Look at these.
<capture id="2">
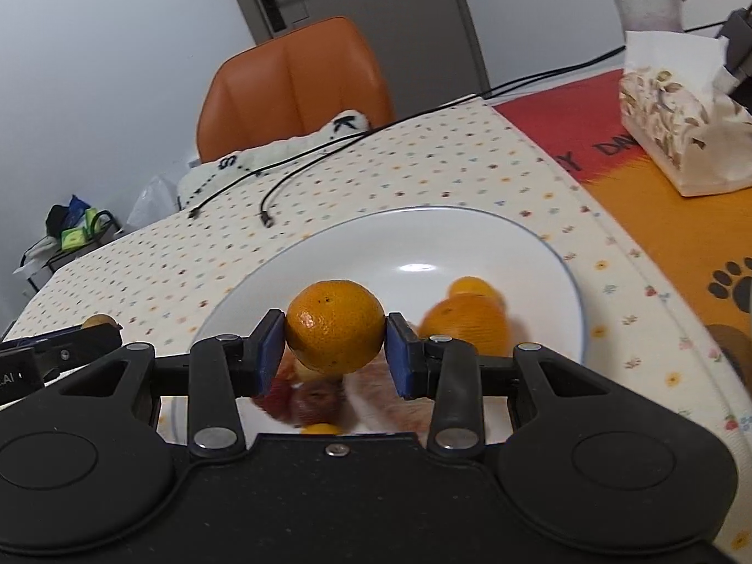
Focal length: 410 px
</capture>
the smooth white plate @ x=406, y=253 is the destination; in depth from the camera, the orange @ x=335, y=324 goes farther
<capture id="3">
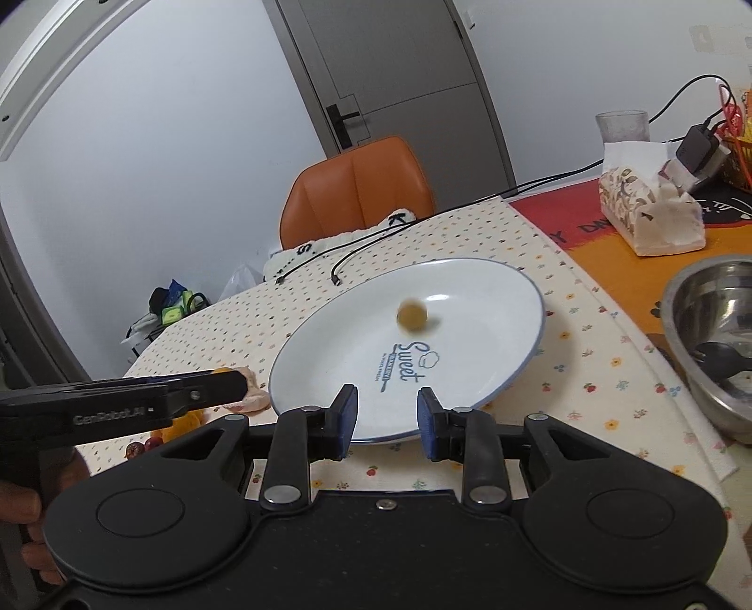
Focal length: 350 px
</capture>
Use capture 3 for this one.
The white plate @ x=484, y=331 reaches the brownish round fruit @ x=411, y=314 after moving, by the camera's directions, 5 cm left, 1 cm up and 4 cm forward.
